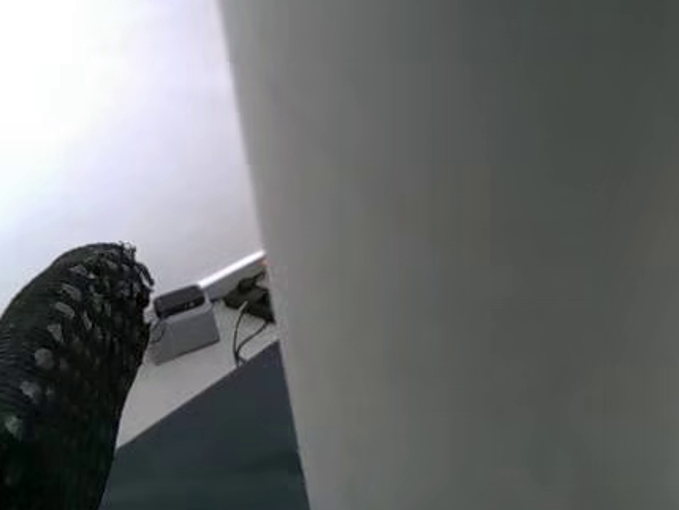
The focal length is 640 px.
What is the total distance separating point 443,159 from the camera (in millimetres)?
68

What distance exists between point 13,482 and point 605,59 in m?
0.070

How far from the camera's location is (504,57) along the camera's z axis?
2.48 inches

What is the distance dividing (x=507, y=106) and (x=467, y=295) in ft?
0.075

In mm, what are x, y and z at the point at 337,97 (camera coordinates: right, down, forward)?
(0, -18, 71)

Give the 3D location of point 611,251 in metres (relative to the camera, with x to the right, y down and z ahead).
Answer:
(0.020, 0.000, 0.049)

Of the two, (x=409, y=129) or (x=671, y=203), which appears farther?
(x=409, y=129)

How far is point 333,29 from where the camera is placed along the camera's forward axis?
0.068 metres

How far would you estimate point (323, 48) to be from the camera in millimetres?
70

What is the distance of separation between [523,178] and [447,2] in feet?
0.062

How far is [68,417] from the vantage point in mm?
67

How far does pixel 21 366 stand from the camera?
0.218ft

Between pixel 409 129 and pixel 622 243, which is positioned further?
pixel 409 129

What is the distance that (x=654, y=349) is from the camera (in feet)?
0.168

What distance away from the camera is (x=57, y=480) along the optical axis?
0.064 metres

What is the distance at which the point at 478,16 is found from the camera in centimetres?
6.2

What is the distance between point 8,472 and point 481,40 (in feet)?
0.205

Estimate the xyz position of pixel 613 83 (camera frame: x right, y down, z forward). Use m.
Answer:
(0.026, -0.017, 0.062)
